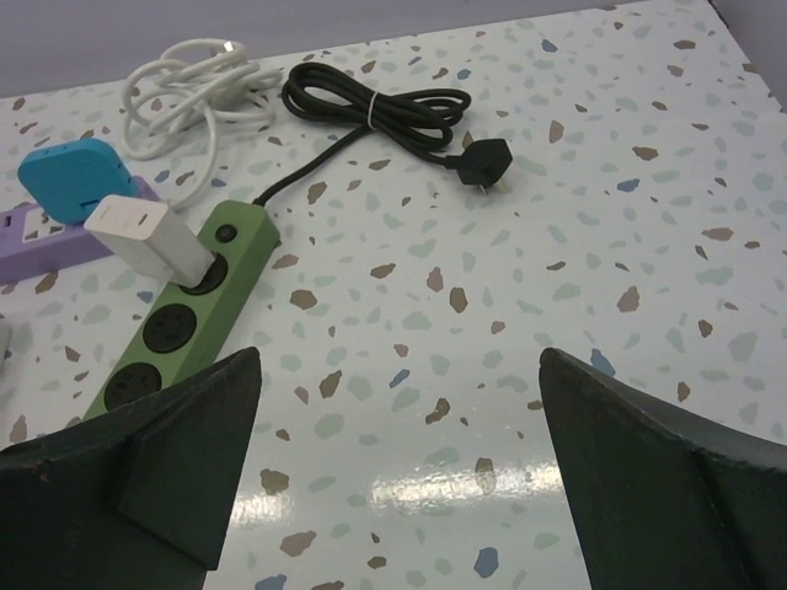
In the camera's frame, with x right, y down, z forward, what is the (x, y, z) position of the plug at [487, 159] in millimeters? Answer: [61, -104, 352]
in camera coordinates (x right, y down, z forward), what is the position of the small white adapter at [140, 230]? use millimeters. Answer: [-157, -43, 287]
